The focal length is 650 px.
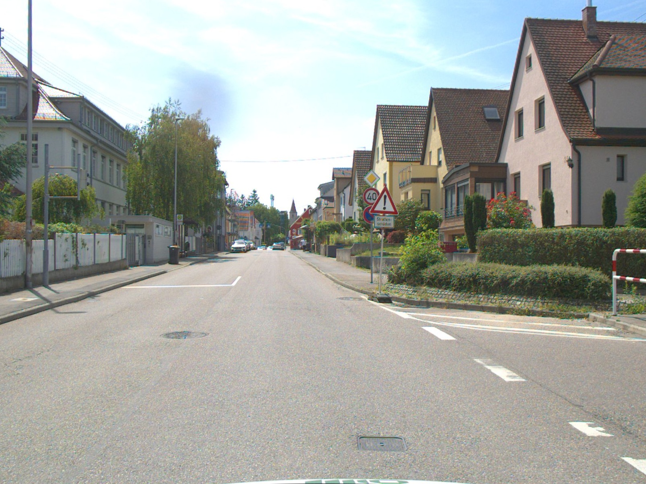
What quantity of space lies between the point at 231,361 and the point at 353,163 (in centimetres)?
7108

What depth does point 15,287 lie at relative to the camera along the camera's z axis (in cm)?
1865

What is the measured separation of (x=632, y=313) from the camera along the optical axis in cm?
1246

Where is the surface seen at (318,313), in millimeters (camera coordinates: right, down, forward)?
(-98, 1421, 13585)

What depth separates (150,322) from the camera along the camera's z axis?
1209cm

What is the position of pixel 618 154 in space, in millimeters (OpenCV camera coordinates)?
(11746, -3324, 25903)

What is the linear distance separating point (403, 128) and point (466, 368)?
2121 inches

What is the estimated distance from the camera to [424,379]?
7.19 meters

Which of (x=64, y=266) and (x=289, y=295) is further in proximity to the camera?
(x=64, y=266)

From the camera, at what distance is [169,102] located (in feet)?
169

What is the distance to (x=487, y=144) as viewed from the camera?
143 ft

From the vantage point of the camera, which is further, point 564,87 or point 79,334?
point 564,87

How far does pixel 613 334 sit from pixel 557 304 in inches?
123

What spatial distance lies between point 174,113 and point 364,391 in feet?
154

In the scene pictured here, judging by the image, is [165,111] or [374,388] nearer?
[374,388]

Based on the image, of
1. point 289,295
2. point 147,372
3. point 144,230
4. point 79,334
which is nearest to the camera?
point 147,372

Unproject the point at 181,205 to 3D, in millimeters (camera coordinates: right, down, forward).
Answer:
(-10796, -2622, 49760)

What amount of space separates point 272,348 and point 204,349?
926mm

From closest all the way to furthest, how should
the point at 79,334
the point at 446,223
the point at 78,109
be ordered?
1. the point at 79,334
2. the point at 446,223
3. the point at 78,109

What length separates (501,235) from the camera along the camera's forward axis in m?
21.4

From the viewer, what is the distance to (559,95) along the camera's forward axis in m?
26.9

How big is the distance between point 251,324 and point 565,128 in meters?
18.7

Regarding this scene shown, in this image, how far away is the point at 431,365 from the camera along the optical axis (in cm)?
794
